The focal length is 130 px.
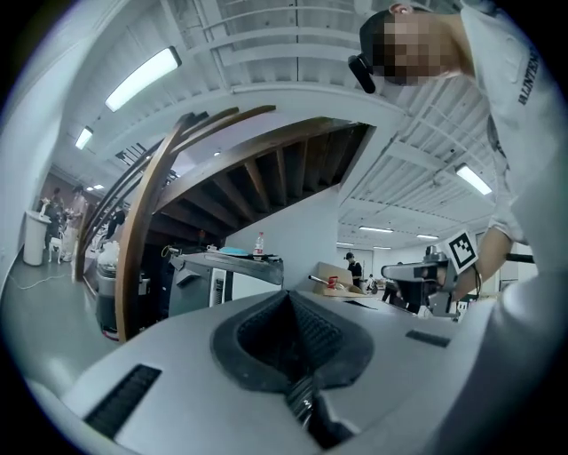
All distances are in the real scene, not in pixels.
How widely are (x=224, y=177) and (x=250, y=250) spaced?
3.982 feet

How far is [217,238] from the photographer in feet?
6.566

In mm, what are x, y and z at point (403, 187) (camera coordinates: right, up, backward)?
(2248, 730, -2048)

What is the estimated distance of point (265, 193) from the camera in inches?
67.61

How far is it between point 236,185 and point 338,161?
1.292 metres

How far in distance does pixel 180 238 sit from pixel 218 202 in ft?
2.241

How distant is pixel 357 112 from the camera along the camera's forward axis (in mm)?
875

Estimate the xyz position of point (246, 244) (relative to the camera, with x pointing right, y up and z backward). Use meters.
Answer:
(-0.624, -0.294, -1.993)

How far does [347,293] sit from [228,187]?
5.061ft

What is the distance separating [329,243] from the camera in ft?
6.815

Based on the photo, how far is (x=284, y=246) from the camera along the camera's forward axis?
79.13 inches

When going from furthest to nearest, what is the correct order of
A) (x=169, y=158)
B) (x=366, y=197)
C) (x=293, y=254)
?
(x=366, y=197) → (x=293, y=254) → (x=169, y=158)

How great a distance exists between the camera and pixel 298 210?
2122mm

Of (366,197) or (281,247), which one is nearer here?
(281,247)

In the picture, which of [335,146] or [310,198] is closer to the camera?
[335,146]

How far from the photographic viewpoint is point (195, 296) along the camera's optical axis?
1.907 ft

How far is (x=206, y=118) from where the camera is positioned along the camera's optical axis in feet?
3.177

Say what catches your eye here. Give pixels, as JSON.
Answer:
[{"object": "tall bin", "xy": [35, 238]}]
